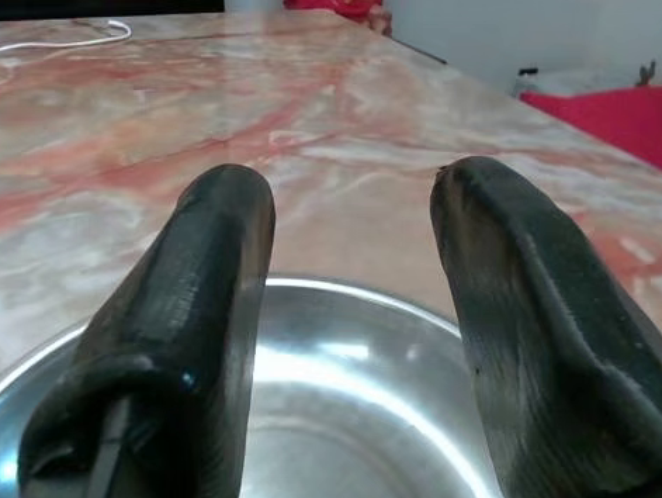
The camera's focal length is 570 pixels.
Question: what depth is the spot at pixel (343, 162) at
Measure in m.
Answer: Around 0.388 meters.

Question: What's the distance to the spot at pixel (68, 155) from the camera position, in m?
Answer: Around 0.383 meters.

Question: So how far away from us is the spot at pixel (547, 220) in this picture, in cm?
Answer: Around 7.2 centimeters.

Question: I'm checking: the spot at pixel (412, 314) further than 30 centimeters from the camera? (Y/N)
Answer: N.

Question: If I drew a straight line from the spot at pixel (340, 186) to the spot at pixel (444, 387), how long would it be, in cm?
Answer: Around 18.3 centimeters.

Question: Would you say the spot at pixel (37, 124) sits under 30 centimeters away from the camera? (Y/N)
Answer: N.

